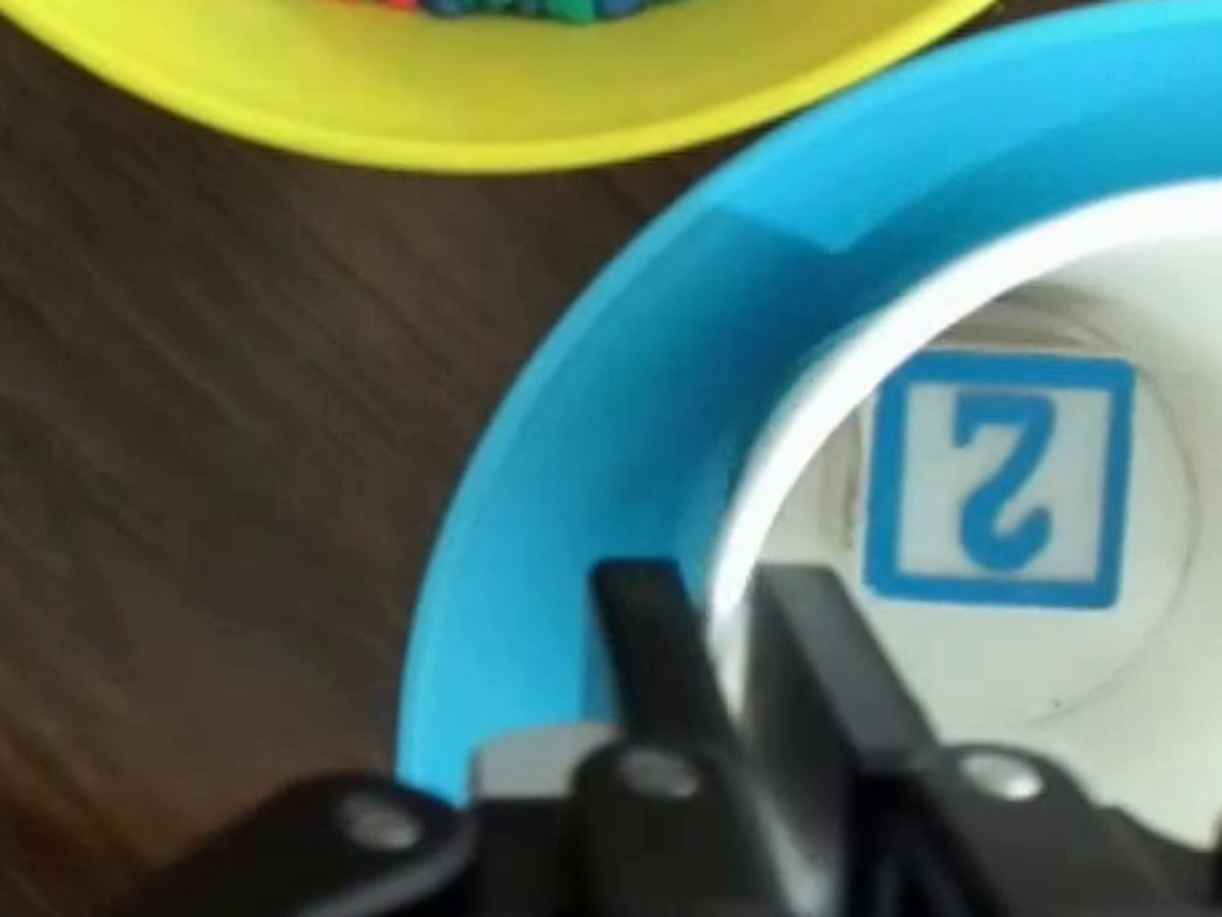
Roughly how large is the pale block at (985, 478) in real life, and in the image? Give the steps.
Real size: about 3.3 cm
Edges: (870, 470), (1128, 489)
Size in pixels = sqrt((1128 - 870)^2 + (489 - 470)^2) = 259 px
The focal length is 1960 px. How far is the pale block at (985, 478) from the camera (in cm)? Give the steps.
Distance from the camera = focal length * real size / size in pixels = 1960 * 3.3 / 259 = 25.0 cm
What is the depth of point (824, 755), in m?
0.145
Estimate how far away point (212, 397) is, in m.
0.292
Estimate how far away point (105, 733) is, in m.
0.307
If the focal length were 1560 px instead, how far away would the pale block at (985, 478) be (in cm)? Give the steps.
Distance from the camera = focal length * real size / size in pixels = 1560 * 3.3 / 259 = 19.9 cm
